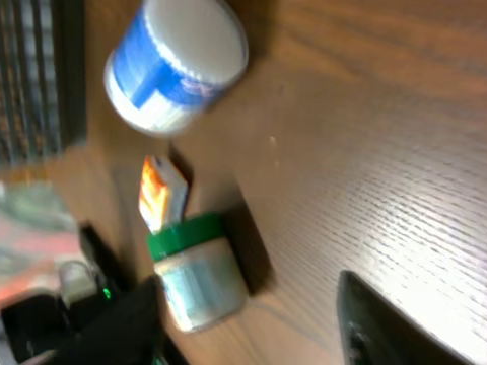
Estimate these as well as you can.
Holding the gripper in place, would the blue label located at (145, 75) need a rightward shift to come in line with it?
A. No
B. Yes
B

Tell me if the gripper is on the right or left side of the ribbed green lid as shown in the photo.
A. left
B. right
B

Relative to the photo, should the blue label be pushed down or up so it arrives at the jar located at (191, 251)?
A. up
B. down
B

